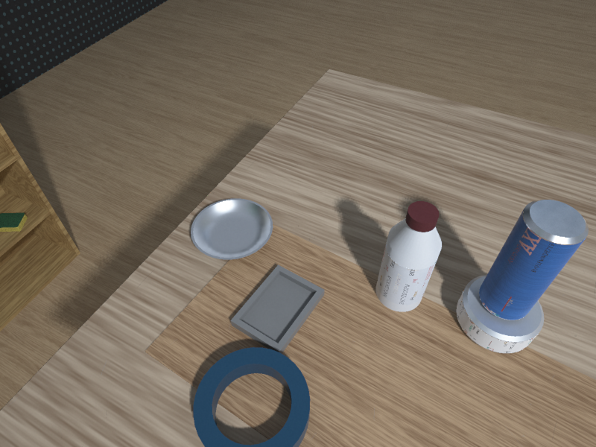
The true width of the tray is 0.069 m.
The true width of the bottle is 0.052 m.
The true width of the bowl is 0.108 m.
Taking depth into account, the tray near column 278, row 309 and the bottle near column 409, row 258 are 0.166 m apart.
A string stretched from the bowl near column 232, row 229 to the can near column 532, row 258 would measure 0.362 m.
